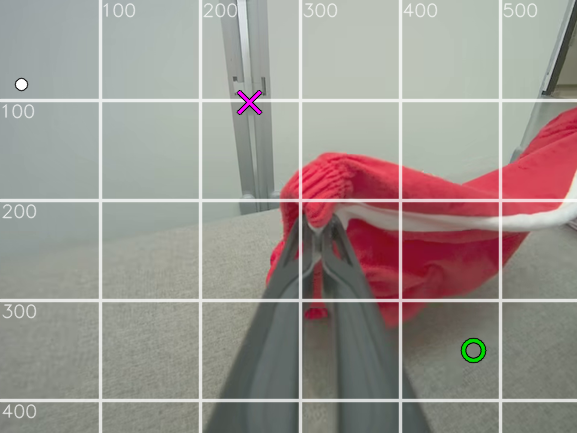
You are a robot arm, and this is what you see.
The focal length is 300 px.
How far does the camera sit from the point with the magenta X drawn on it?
About 615 mm.
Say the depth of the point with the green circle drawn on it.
About 211 mm.
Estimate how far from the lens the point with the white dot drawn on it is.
About 478 mm.
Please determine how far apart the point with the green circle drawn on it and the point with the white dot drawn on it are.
About 708 mm.
